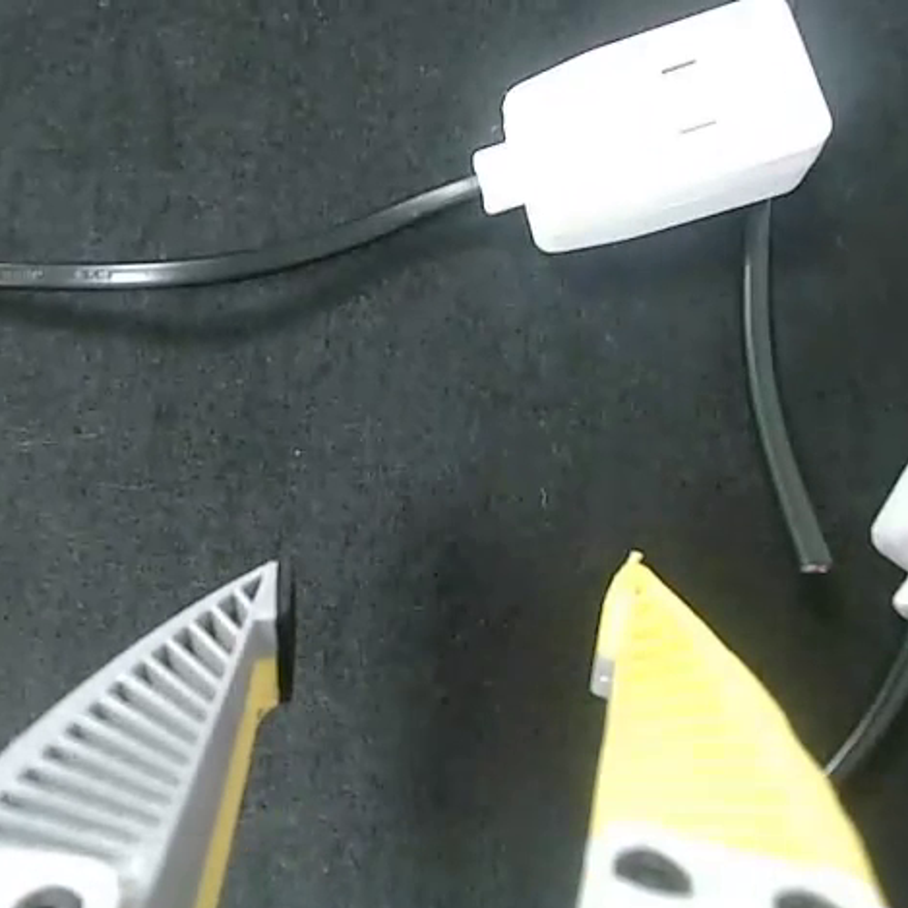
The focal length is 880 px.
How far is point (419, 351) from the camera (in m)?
0.17
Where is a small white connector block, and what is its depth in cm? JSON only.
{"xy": [686, 121], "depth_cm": 15.0}
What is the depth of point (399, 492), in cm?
16.5
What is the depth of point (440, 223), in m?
0.17
